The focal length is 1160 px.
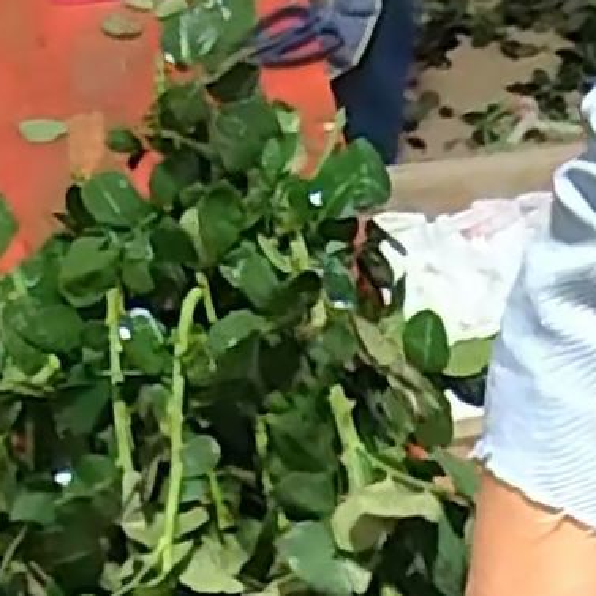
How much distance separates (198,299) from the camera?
2.073 feet

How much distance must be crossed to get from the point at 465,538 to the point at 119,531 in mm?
158

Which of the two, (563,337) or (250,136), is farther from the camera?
(250,136)

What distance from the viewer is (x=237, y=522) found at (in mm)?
574

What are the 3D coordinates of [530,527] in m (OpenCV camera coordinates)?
(0.069, 0.068, 0.354)

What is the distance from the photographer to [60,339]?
603mm

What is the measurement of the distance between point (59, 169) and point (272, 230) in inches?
15.84

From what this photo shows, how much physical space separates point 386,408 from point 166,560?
18.5 centimetres

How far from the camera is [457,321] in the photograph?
164.6cm

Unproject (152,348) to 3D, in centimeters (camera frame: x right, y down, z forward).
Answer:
(-7.6, 2.6, 60.4)

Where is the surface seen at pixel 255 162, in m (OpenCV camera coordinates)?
(-0.023, -0.073, 0.624)

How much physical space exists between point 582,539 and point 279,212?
31.9 cm

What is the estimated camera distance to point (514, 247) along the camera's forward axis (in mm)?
1705

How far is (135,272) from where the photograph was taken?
66.8 centimetres

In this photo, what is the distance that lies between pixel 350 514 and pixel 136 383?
0.150m

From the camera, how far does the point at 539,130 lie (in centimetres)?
239.2

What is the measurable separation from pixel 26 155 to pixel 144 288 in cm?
37.0

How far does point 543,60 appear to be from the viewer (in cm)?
259.0

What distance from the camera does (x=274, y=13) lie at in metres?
1.114
